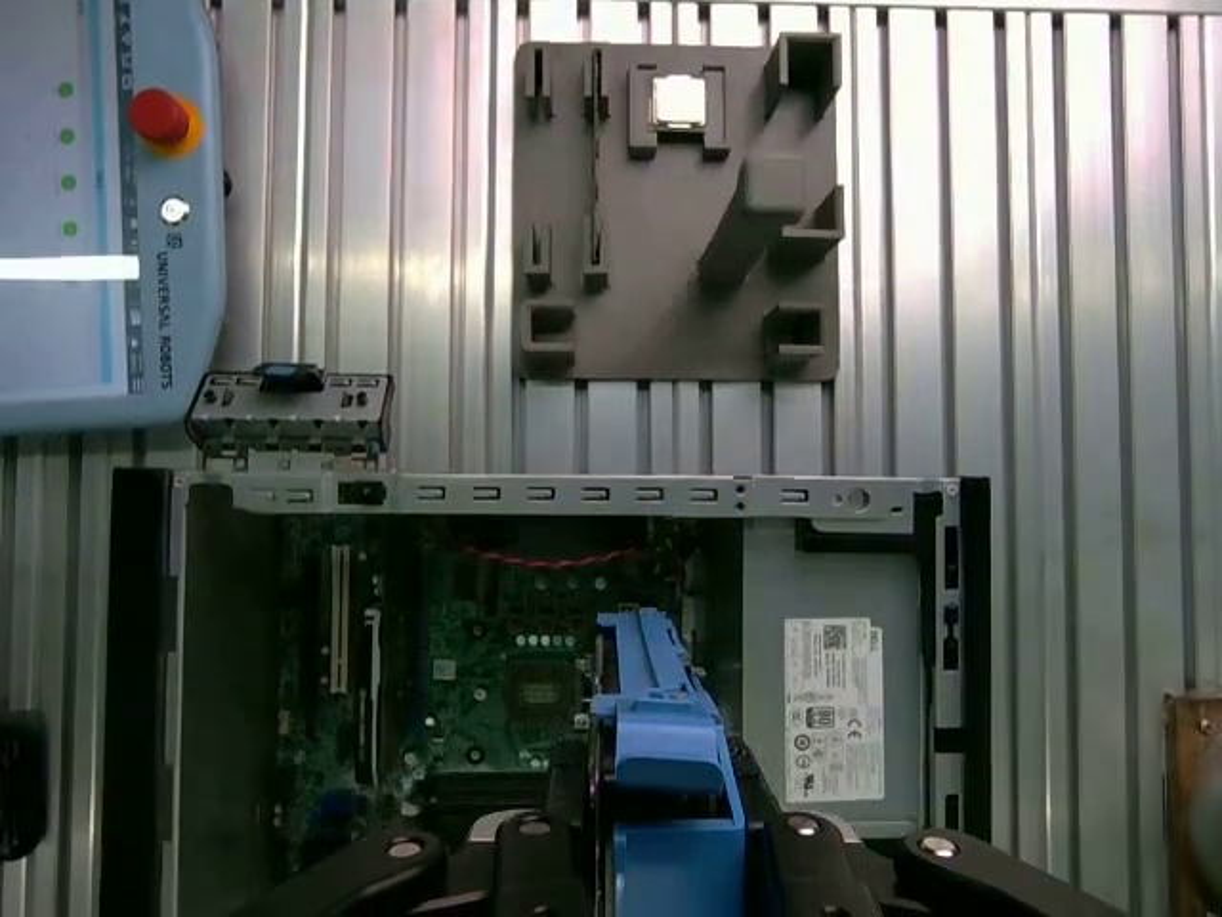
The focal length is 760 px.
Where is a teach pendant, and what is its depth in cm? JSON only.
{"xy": [96, 213], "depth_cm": 44.0}
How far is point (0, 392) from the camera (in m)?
0.439
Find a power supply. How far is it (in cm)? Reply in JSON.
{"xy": [831, 677], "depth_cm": 32.2}
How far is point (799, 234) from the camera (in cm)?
44.0
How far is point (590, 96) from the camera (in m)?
0.463
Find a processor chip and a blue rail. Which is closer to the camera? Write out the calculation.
Processor chip: pixel (678, 100), depth ≈ 46.8 cm
Blue rail: pixel (659, 717), depth ≈ 12.9 cm
Depths: 12.9 < 46.8
Answer: blue rail
